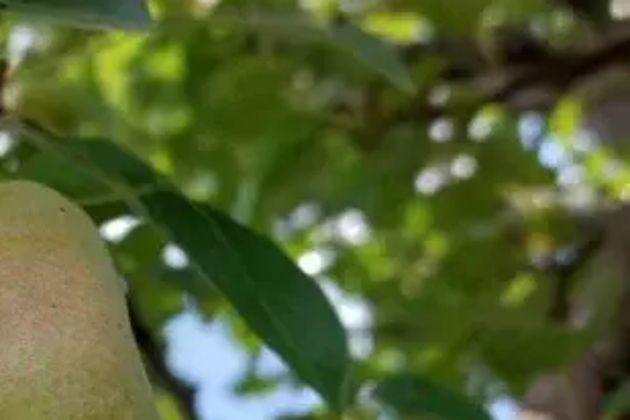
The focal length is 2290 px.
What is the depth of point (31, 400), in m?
0.329
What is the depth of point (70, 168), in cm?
42.9
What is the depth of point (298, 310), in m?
0.403
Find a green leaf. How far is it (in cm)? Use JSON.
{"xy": [213, 255], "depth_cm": 39.9}
